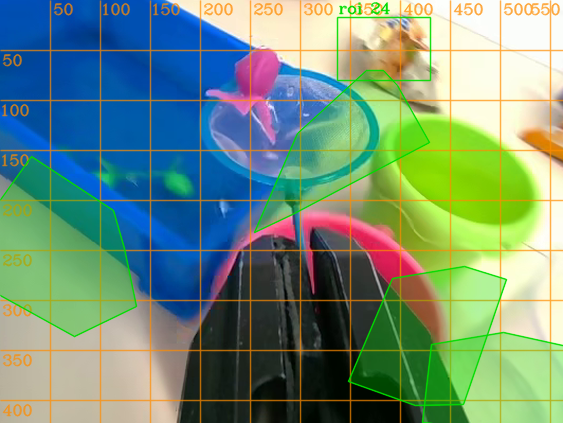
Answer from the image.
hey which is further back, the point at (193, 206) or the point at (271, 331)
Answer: Looks like the point at (193, 206).
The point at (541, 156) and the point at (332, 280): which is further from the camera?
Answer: The point at (541, 156), I'd say.
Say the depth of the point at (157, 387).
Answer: 0.264 m or so.
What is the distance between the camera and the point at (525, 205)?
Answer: The camera is 0.294 m from the point at (525, 205).
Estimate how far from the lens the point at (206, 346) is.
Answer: 0.062 m.
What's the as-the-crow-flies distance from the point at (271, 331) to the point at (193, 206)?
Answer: Best guess: 0.269 m.
